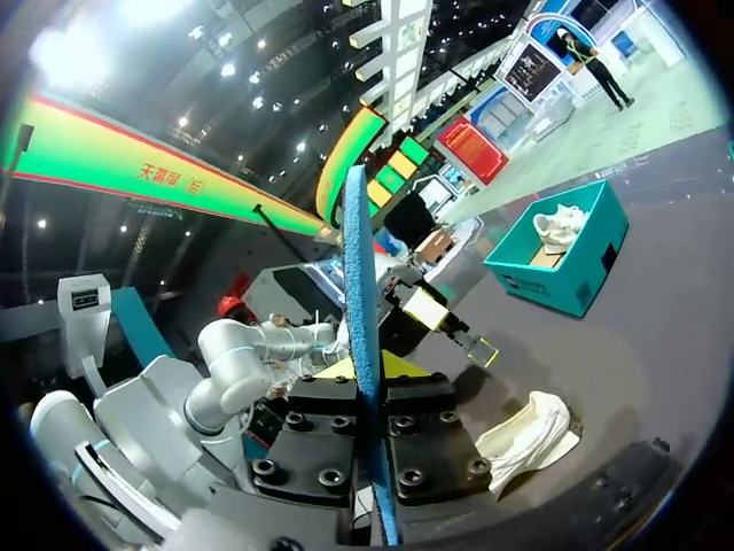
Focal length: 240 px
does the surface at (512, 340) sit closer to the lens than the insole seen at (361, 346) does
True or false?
false
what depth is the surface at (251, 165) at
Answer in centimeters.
595.7 cm
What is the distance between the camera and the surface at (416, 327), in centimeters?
31.4 cm
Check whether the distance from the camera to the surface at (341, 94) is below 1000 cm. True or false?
true
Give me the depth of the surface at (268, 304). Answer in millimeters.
5234 mm
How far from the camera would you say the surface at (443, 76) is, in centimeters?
682.8 cm
